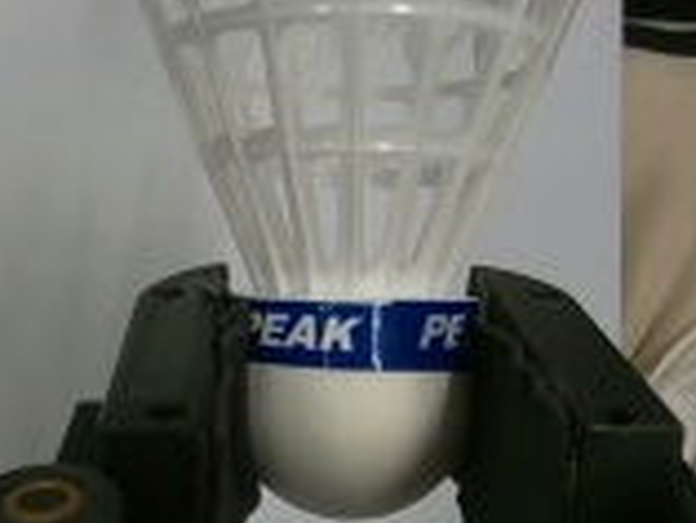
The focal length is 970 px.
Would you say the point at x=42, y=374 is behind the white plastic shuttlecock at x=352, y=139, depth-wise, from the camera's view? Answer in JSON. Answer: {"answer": true}
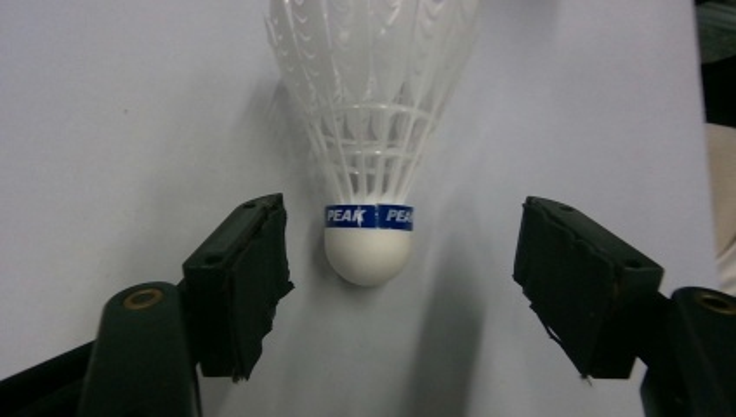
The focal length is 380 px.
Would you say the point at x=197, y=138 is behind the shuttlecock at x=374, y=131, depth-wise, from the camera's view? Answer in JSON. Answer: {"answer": true}
